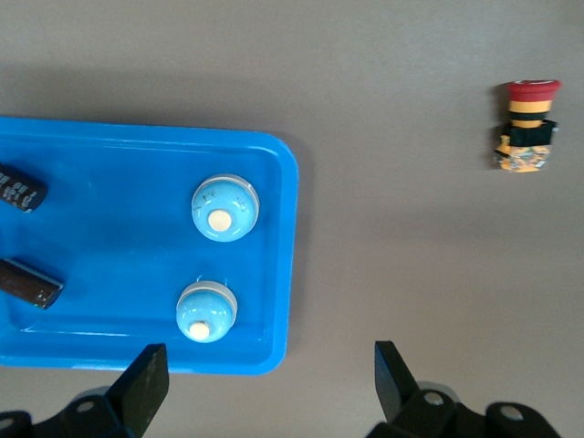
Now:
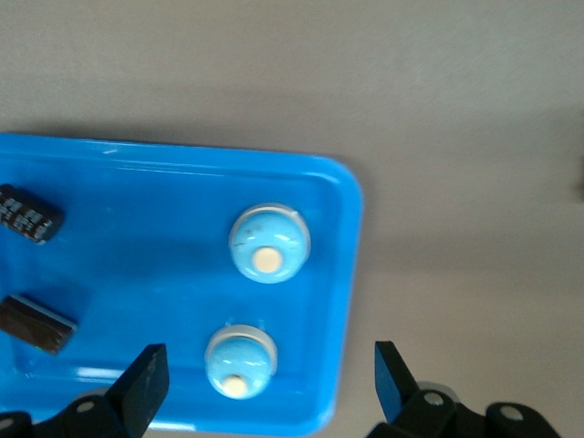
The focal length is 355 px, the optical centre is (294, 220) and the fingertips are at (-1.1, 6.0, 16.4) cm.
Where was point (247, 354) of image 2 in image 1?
[210, 304]
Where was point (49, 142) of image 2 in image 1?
[31, 123]
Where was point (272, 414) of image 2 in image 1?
[233, 356]
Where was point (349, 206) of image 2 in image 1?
[287, 175]
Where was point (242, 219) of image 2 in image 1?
[201, 187]
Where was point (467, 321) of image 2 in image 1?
[398, 274]
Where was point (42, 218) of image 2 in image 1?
[27, 189]
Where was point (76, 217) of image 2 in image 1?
[58, 189]
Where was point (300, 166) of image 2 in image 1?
[247, 141]
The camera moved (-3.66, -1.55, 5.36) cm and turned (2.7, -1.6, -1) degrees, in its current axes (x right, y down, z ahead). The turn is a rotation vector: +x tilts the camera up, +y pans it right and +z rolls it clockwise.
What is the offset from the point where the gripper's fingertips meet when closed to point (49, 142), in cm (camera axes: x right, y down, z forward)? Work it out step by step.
In image 1: (31, 123)
Lens distortion: small
With the camera's turn undone = (31, 123) rotated by (-2.7, 1.6, 1) degrees = (51, 138)
Disparity in y = 138 - 142 = -4 px, too small to triangulate
Depth ~ 24.6 cm
Right of the camera ~ -17.2 cm
Down from the camera ~ -5.5 cm
From the fingertips = (right, down, depth) - fingertips = (-17.2, -5.5, 24.6) - (-1.1, 6.0, 16.4) = (-16.1, -11.5, 8.2) cm
Would the fingertips close on that exact spot? no
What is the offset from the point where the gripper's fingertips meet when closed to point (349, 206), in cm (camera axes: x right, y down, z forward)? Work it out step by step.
In image 1: (287, 175)
Lens distortion: small
With the camera's turn undone = (287, 175) rotated by (-2.7, 1.6, 1) degrees = (298, 192)
Disparity in x = 298 - 349 = -51 px
Pixels from centre = 298 - 294 = 4 px
Depth = (focal length * move right - pixels from centre * move ahead) / disparity = (355 * (-3.66) - 4 * 5.36) / (-51) = (-1299.3 - 21.44) / (-51) = -1320.74 / (-51) = 25.9 cm
Right of the camera = (x - centre x) * depth / focal length = (349 - 294) * 25.9 / 355 = 4.0 cm
Down from the camera = (y - centre y) * depth / focal length = (206 - 220) * 25.9 / 355 = -1.0 cm
From the fingertips = (right, down, depth) - fingertips = (4.0, -1.0, 25.9) - (-1.1, 6.0, 16.4) = (5.1, -7.0, 9.5) cm
Would the fingertips close on that exact spot? no
